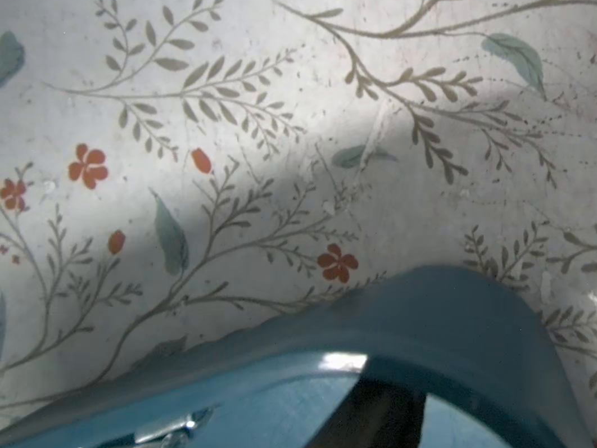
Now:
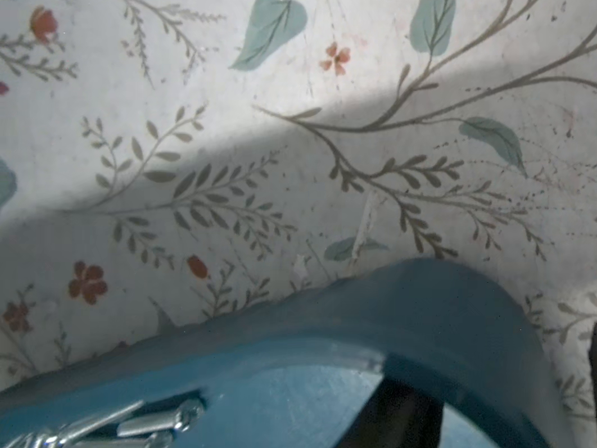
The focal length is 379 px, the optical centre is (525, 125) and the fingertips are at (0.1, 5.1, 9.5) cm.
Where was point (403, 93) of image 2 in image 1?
[428, 2]
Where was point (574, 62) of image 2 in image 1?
out of view
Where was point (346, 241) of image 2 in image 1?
[355, 148]
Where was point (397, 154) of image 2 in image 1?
[415, 64]
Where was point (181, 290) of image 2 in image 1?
[183, 183]
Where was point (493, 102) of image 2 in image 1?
[519, 19]
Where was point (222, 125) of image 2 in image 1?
[240, 17]
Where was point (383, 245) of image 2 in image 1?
[392, 156]
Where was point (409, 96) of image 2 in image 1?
[434, 5]
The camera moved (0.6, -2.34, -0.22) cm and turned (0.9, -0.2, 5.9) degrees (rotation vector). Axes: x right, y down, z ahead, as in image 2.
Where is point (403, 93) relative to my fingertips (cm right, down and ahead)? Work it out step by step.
In image 1: (428, 2)
Lens distortion: small
With the camera's turn undone = (428, 2) rotated by (-0.9, 0.2, -5.9) degrees = (418, 19)
Disparity in y = 19 - 93 = -74 px
Pixels from centre = 19 - 125 = -106 px
Depth = (focal length * move down - pixels from centre * move ahead) / disparity = (379 * (-2.34) - (-106) * (-0.22)) / (-74) = (-886.86 - 23.32) / (-74) = -910.18 / (-74) = 12.3 cm
Right of the camera = (x - centre x) * depth / focal length = (403 - 525) * 12.3 / 379 = -4.0 cm
Down from the camera = (y - centre y) * depth / focal length = (93 - 125) * 12.3 / 379 = -1.0 cm
Offset = (right, down, depth) - fingertips = (-4.0, -1.0, 12.3) - (0.1, 5.1, 9.5) = (-4.1, -6.1, 2.8) cm
Between the fingers? no
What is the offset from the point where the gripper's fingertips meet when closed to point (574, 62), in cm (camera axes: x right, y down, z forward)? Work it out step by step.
In image 1: out of view, so can't triangulate
Depth ~ 12.7 cm
Right of the camera = (x - centre x) * depth / focal length = (574 - 525) * 12.7 / 379 = 1.6 cm
Down from the camera = (y - centre y) * depth / focal length = (62 - 125) * 12.7 / 379 = -2.1 cm
Offset = (right, down, depth) - fingertips = (1.6, -2.1, 12.7) - (0.1, 5.1, 9.5) = (1.5, -7.2, 3.2) cm
Between the fingers? no
